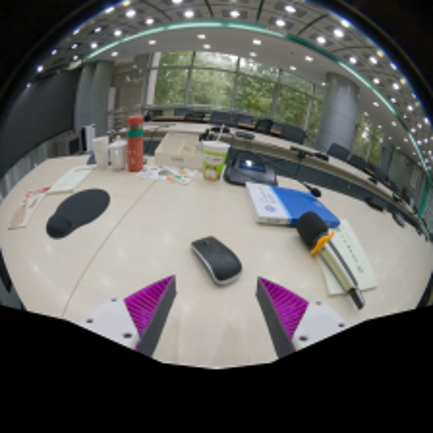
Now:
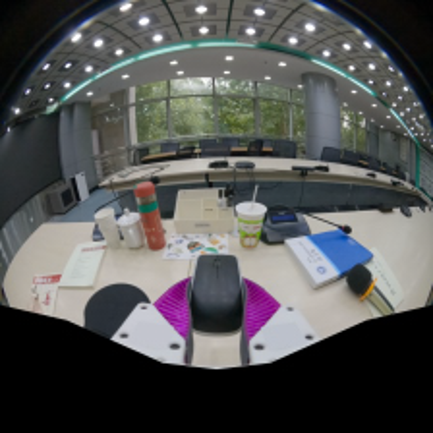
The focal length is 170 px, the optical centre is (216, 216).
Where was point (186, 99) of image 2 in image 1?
[210, 72]
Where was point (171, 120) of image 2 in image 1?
[190, 89]
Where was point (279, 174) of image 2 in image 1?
[276, 151]
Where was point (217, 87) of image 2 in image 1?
[243, 67]
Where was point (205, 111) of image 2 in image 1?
[228, 87]
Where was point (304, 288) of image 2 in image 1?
[247, 220]
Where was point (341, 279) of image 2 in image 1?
[293, 227]
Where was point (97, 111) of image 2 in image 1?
[119, 70]
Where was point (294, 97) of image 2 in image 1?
[317, 93]
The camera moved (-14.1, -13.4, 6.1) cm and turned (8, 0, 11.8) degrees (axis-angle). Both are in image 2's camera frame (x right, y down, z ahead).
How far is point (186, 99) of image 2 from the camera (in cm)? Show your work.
Same point in image 1: (210, 72)
Lens distortion: too large to triangulate
Depth ≈ 405.7 cm
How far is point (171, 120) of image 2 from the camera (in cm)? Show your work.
Same point in image 1: (190, 89)
Lens distortion: too large to triangulate
Depth ≈ 432.6 cm
